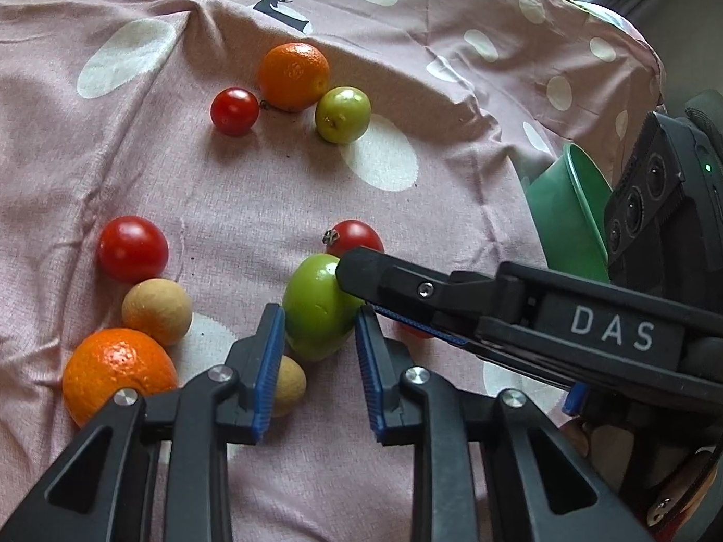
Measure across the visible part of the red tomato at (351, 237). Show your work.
True span ~ 2.6 cm
Opposite edges: (322, 241), (377, 234)
Span in the image = sqrt((377 - 322)**2 + (241 - 234)**2) = 55 px
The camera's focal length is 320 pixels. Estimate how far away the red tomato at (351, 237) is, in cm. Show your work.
Distance from the camera = focal length * true span / span in the image = 320 * 2.6 / 55 = 15.1 cm
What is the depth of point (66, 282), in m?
0.081
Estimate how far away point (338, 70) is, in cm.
20.8
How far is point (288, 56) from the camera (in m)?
0.165
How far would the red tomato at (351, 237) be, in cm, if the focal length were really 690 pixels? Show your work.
Distance from the camera = focal length * true span / span in the image = 690 * 2.6 / 55 = 32.6 cm
